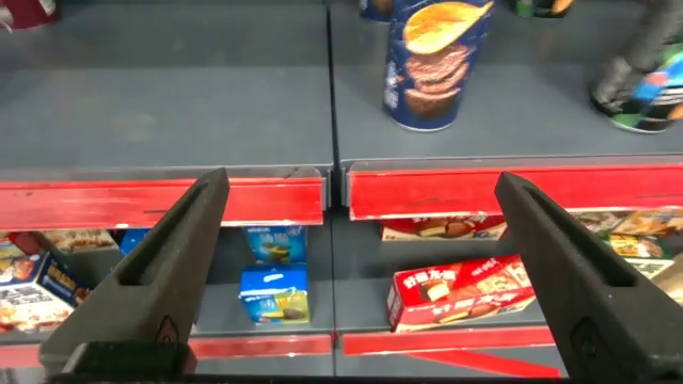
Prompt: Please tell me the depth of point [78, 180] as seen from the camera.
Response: About 27.1 cm.

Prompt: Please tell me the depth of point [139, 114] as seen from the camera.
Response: About 31.2 cm.

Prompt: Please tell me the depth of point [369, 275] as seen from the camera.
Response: About 64.6 cm.

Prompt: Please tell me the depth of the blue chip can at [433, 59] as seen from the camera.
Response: About 24.8 cm.

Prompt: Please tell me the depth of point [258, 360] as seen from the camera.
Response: About 65.8 cm.

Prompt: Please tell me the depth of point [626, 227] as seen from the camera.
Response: About 62.9 cm.

